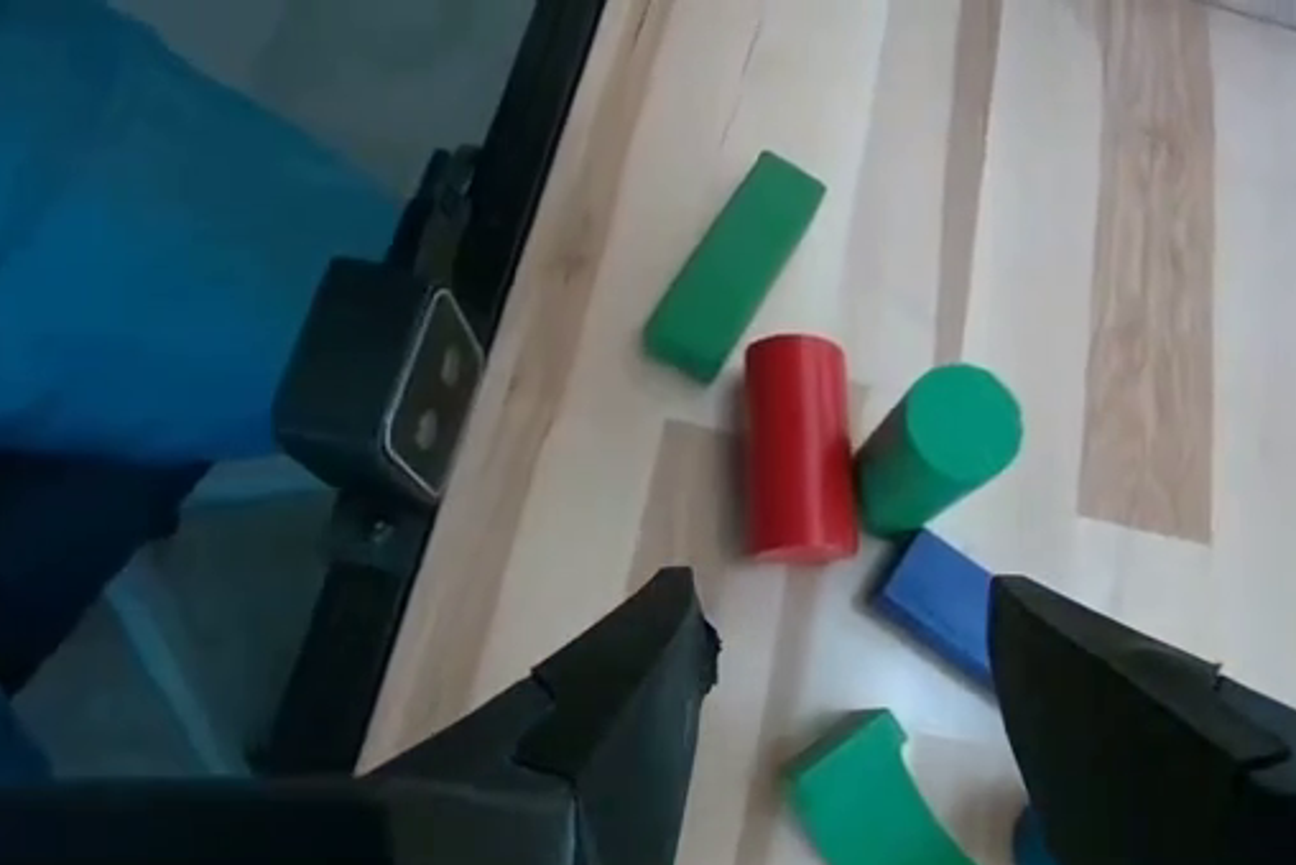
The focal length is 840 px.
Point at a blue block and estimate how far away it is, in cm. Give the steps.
Location: (947, 606)
Endpoints: (924, 646), (981, 567)
Span in the image = √((981 − 924)² + (646 − 567)²) = 97 px
Actual span ≈ 2.7 cm
Distance = focal length × actual span ÷ span in the image = 840 × 2.7 ÷ 97 = 23.4 cm
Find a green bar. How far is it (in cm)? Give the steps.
Location: (738, 264)
Endpoints: (698, 245), (770, 293)
Span in the image = √((770 − 698)² + (293 − 245)²) = 87 px
Actual span ≈ 2.6 cm
Distance = focal length × actual span ÷ span in the image = 840 × 2.6 ÷ 87 = 25.1 cm
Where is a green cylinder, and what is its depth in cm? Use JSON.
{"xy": [937, 447], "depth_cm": 19.2}
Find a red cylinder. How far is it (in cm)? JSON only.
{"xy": [799, 447], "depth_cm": 22.1}
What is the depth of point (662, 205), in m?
0.266
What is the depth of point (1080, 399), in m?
0.271
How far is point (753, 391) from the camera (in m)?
0.232
